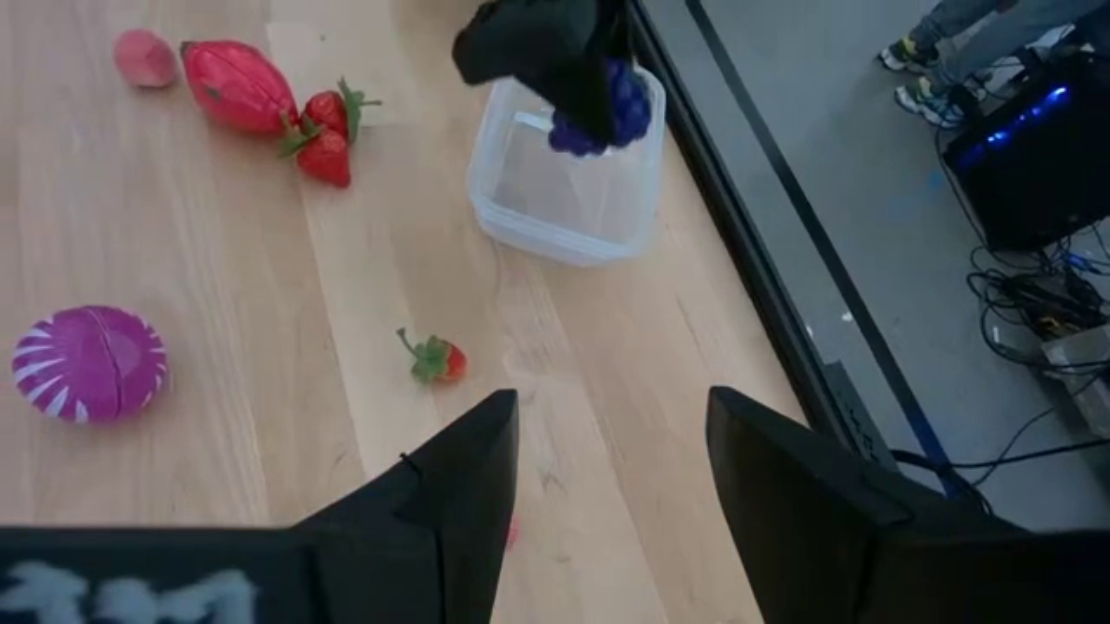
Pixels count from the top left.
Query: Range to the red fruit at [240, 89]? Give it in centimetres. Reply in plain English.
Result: Along the camera's viewing axis, the red fruit at [240, 89] is 33 cm out.
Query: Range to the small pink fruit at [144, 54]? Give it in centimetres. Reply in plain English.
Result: Along the camera's viewing axis, the small pink fruit at [144, 54] is 34 cm out.
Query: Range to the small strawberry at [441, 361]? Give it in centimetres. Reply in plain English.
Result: Along the camera's viewing axis, the small strawberry at [441, 361] is 32 cm out.
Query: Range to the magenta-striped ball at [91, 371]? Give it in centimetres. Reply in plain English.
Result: Along the camera's viewing axis, the magenta-striped ball at [91, 371] is 25 cm out.
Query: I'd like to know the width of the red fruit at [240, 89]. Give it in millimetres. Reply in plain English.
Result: The span of the red fruit at [240, 89] from edge to edge is 47 mm.
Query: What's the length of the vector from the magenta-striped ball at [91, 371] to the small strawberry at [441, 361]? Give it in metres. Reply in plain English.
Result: The segment joining the magenta-striped ball at [91, 371] and the small strawberry at [441, 361] has a length of 0.16 m.
